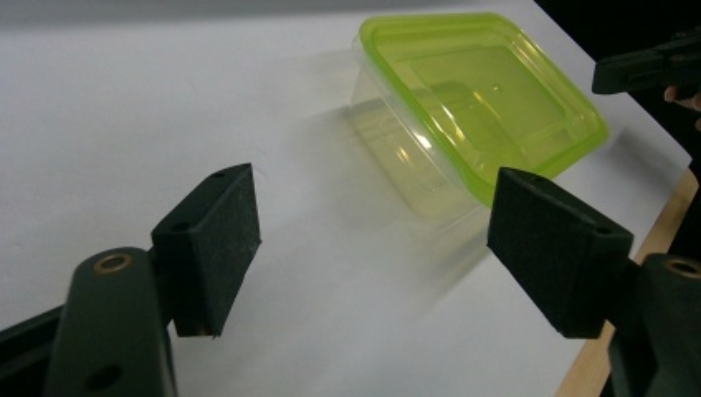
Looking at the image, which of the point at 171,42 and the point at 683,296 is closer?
the point at 683,296

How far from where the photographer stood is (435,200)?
203 millimetres

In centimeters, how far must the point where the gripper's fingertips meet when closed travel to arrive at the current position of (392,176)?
9.3

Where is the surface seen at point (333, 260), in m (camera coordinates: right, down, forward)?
(-0.008, 0.027, 0.157)

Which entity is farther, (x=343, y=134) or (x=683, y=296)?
(x=343, y=134)

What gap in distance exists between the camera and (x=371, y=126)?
211 mm

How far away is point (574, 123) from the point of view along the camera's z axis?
21.7 cm

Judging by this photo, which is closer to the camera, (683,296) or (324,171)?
(683,296)

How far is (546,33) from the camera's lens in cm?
42.0

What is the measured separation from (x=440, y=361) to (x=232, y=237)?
11.2cm

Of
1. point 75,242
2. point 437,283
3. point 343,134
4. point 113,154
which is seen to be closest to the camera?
point 75,242

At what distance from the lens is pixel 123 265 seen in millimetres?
69

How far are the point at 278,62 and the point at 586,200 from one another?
0.24 meters

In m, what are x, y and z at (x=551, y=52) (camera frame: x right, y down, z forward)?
(0.222, -0.163, 0.395)

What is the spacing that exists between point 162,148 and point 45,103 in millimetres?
45

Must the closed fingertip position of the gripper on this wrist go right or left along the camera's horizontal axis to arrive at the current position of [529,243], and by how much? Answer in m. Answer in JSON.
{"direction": "right", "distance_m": 0.042}

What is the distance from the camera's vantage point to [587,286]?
7.7 centimetres

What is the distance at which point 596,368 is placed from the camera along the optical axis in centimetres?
19.0

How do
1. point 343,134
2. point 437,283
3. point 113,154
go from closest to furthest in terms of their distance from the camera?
point 113,154
point 437,283
point 343,134

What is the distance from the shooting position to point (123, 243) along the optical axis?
12.5 cm

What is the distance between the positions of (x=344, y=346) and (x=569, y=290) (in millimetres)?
88

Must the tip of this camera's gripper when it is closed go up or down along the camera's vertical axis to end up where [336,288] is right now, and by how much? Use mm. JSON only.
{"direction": "down", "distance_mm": 42}

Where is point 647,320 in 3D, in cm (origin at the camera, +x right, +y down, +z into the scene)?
(5.3, 2.1, 6.3)

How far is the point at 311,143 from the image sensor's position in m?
0.19

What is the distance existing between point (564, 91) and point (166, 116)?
0.751 ft

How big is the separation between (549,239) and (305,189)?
0.11m

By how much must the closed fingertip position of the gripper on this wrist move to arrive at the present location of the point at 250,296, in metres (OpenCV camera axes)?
(-0.042, 0.041, 0.027)
